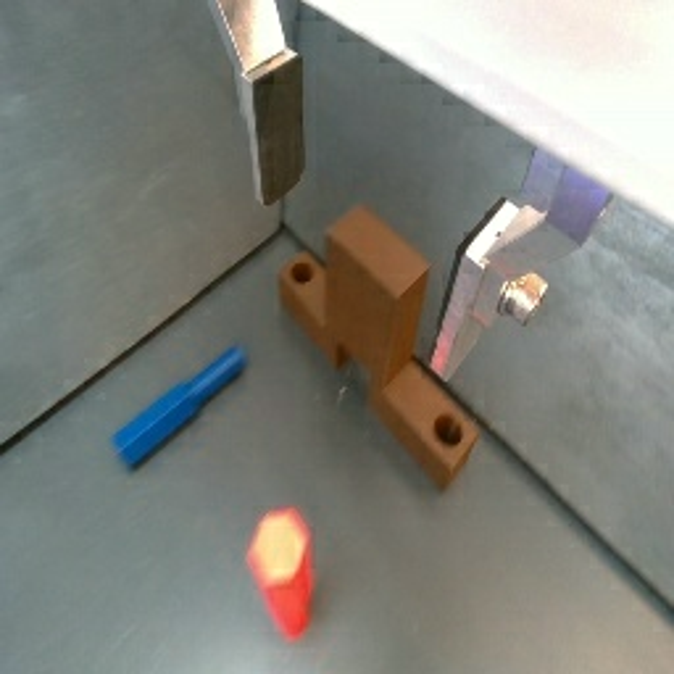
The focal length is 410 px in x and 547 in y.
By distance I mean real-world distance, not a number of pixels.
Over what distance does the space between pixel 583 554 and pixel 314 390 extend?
199mm

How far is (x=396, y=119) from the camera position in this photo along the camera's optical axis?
1.105 ft

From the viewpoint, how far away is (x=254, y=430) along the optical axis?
306 mm

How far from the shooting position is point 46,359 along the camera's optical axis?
11.97 inches

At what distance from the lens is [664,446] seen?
9.69 inches

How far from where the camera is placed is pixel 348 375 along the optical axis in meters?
0.330

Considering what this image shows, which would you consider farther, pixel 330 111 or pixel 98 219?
pixel 330 111

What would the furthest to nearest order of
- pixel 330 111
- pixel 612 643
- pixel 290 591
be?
pixel 330 111
pixel 612 643
pixel 290 591

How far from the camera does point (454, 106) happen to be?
0.309 meters

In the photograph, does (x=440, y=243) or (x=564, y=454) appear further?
(x=440, y=243)

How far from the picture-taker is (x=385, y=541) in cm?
26.8

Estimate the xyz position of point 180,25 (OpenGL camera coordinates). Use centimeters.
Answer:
(-12.4, 19.7, -34.1)

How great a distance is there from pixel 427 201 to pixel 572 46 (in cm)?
27.5

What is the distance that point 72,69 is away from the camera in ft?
0.997

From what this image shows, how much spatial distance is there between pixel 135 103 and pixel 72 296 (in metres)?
0.125

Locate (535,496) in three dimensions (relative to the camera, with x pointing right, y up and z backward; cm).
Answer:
(14.3, -8.1, -28.2)

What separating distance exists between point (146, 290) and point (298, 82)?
22.9 centimetres

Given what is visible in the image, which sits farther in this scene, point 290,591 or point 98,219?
point 98,219

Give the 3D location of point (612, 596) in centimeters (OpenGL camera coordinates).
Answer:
(17.5, -11.9, -25.2)

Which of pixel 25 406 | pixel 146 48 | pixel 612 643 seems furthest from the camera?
pixel 146 48

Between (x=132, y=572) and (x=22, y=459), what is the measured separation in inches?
4.40

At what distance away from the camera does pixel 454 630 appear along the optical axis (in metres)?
0.243

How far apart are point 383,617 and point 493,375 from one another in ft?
0.482
